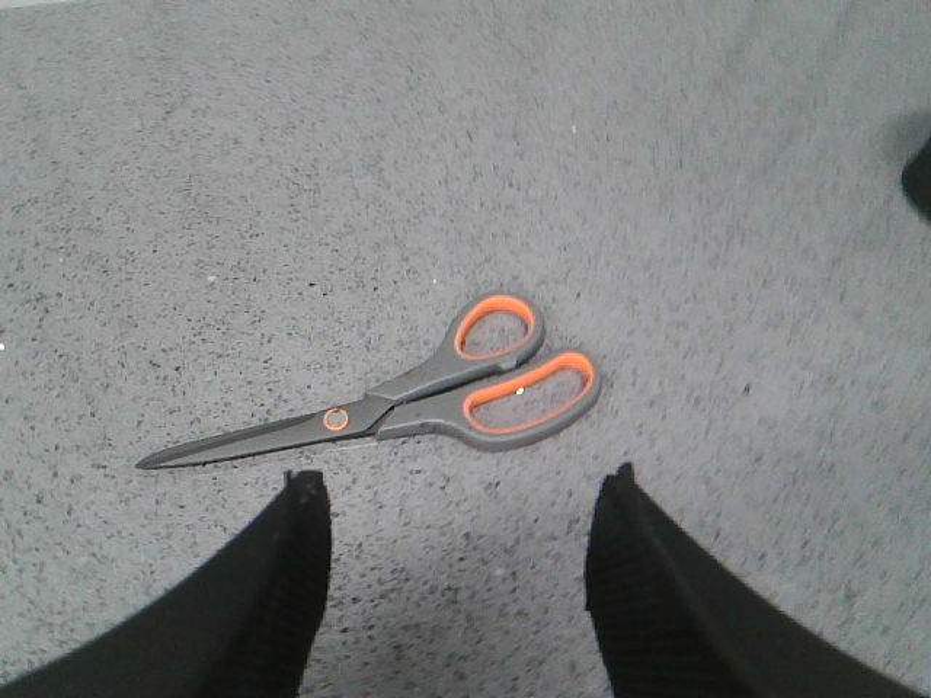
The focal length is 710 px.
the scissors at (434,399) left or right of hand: left
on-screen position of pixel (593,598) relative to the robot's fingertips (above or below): below
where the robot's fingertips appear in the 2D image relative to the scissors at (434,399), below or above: below
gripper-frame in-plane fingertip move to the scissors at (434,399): 0.011 m left, 0.071 m down
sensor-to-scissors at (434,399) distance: 0.315 m
